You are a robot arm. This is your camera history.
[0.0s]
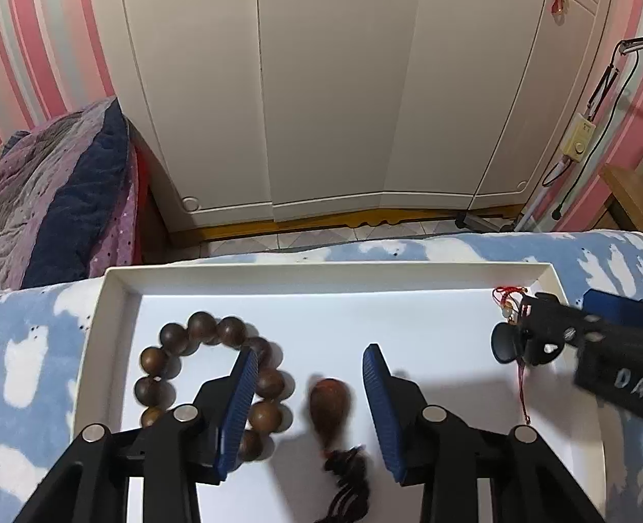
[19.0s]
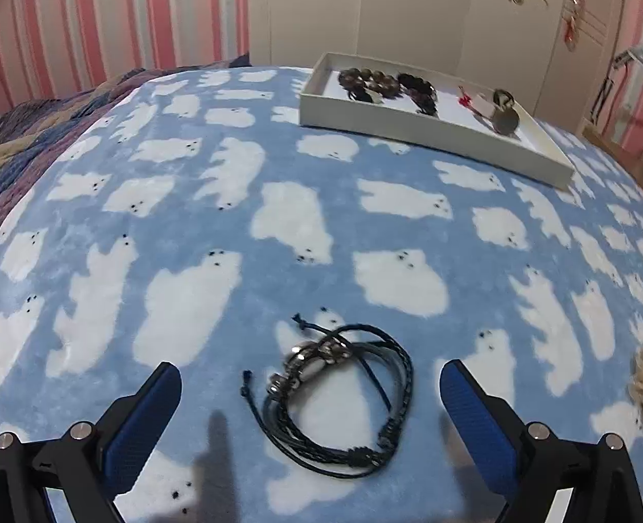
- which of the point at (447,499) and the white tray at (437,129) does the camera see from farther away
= white tray at (437,129)
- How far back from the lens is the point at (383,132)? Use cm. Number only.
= 30.2
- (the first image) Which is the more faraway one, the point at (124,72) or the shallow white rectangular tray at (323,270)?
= point at (124,72)
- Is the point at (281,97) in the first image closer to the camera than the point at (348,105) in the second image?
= No
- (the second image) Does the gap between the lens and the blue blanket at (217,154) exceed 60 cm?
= No
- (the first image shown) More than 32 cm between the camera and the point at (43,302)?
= No
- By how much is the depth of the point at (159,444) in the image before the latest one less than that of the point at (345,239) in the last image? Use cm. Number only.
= 14.8
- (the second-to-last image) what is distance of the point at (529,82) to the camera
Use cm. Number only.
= 76.3
